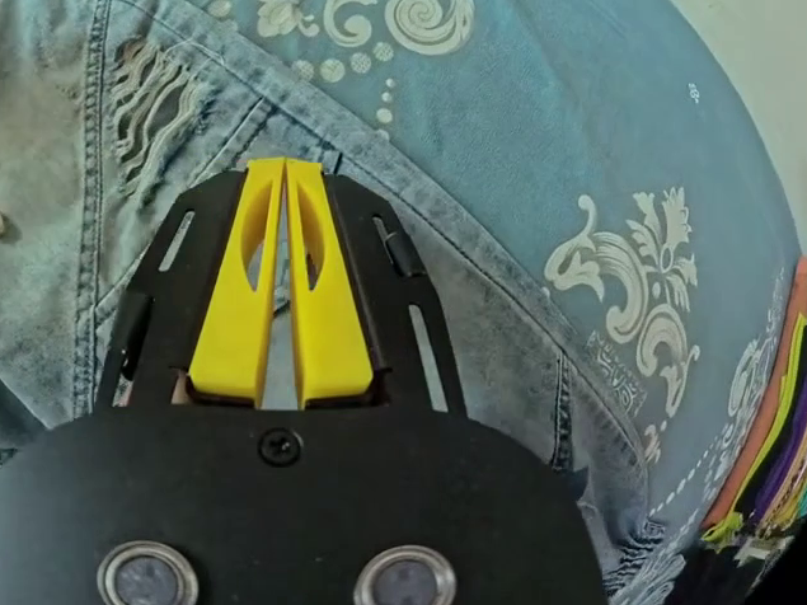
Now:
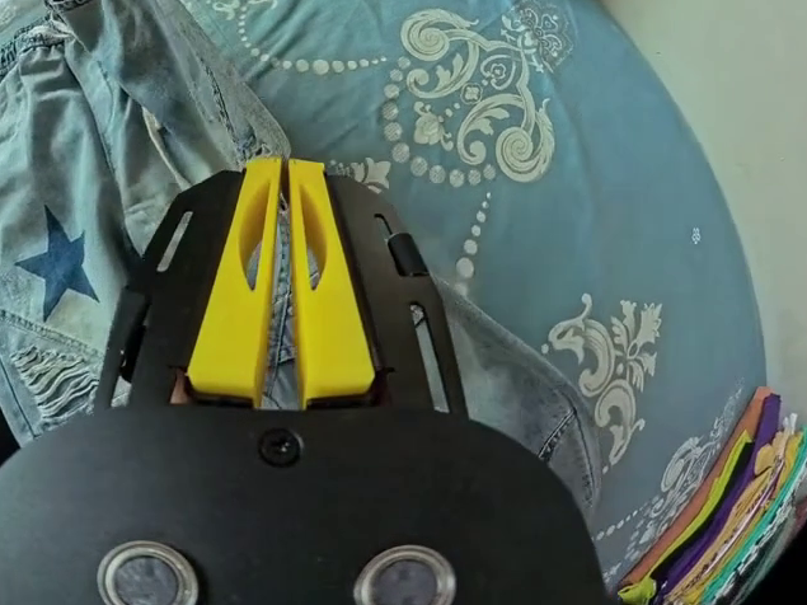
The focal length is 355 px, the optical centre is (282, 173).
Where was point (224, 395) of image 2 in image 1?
on the gripper
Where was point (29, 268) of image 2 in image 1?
out of view
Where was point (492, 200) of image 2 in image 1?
[397, 88]
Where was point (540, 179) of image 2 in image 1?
[464, 47]
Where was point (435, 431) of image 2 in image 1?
on the gripper
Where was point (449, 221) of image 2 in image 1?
[334, 131]
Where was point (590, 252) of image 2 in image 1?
[569, 134]
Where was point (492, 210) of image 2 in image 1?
[400, 102]
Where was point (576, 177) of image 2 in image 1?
[517, 37]
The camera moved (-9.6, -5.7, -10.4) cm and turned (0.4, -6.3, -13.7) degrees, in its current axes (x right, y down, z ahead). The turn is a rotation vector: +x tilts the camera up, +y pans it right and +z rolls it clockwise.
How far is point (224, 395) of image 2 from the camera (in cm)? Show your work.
Same point in image 1: it moves with the camera, so can't triangulate
Depth ≈ 5.8 cm
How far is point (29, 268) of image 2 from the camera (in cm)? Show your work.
Same point in image 1: out of view, so can't triangulate
Depth ≈ 30.2 cm
